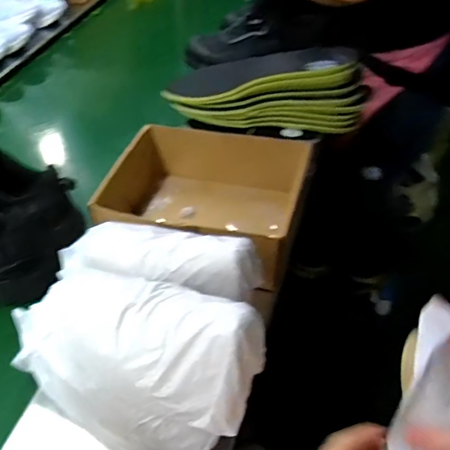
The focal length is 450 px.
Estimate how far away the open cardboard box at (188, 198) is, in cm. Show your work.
Endpoints: (93, 194), (288, 245)
Physical size ≈ 30.3 cm
Size in pixels = √((288 - 93)² + (245 - 194)²) = 202 px
Depth = focal length · physical size / size in pixels = 450 · 30.3 / 202 = 67.5 cm
